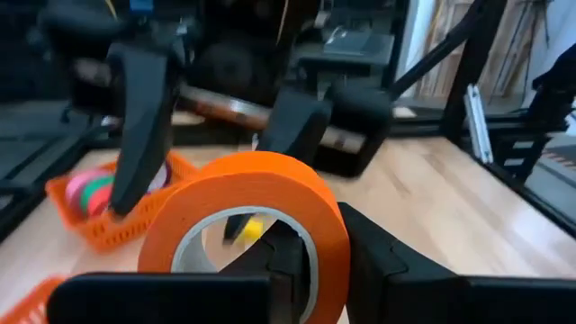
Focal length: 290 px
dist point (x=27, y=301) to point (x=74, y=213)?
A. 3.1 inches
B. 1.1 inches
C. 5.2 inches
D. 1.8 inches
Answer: C
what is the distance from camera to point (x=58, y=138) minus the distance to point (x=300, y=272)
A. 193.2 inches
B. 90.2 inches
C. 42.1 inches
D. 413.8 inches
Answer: B
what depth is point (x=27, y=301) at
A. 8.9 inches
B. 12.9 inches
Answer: A
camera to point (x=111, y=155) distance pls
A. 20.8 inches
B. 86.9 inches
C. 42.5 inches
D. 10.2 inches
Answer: A
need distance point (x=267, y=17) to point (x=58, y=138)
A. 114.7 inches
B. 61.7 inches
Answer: A
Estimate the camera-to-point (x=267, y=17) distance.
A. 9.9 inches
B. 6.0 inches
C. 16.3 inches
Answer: B
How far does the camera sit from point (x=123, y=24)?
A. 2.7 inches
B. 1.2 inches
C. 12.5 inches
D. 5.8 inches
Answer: D
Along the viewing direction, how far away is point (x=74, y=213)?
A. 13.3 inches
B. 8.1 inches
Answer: A
